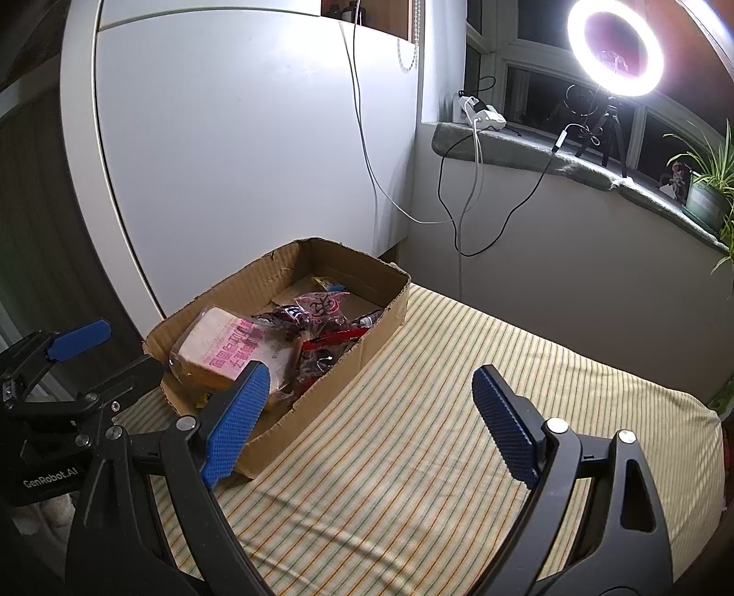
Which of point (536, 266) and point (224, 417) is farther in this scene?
point (536, 266)

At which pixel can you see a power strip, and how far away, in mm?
[482, 115], 518 mm

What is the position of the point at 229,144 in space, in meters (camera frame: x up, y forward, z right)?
(0.172, 0.273, -0.165)

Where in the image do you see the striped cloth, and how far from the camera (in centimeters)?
(459, 413), 23.9 centimeters

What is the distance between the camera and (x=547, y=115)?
3.795 ft

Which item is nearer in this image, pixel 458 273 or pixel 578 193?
pixel 578 193

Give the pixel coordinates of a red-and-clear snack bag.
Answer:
[326,312]

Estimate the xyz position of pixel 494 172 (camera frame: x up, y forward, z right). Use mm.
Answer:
(253, 529, 271)

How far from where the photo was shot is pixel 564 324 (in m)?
0.583

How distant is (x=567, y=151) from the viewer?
18.45 inches

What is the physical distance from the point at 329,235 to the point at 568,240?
1.655 feet

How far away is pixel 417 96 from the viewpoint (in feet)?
1.754

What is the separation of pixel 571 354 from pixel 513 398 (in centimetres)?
29.7

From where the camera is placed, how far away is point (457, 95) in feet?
2.187

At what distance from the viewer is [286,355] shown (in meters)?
0.239

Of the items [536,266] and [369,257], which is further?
[536,266]

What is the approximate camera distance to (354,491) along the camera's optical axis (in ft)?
0.592

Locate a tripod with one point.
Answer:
(612, 131)

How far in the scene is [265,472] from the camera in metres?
0.188

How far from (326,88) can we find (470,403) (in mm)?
456

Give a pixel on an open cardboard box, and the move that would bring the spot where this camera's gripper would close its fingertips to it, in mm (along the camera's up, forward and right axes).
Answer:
(386, 317), offset (11, 135, 15)

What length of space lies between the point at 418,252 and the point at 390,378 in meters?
0.537
